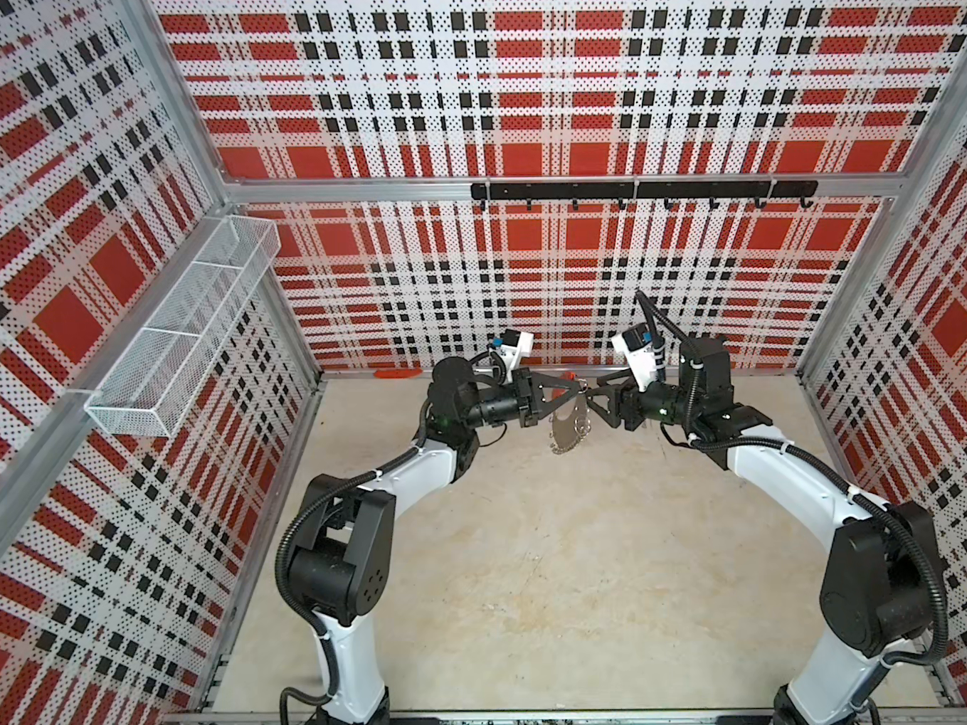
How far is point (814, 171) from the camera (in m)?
0.918
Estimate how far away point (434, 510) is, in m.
1.007
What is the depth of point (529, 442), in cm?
110.1
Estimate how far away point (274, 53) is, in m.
0.781
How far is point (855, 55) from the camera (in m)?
0.784
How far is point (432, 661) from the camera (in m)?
0.834
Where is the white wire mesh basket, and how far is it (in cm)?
(149, 392), 69.8 cm
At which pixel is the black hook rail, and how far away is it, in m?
(761, 191), 0.905 m
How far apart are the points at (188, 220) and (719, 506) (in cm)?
106.3
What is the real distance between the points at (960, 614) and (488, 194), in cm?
103.8
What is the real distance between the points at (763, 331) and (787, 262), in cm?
18.2
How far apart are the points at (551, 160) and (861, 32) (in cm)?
48.6
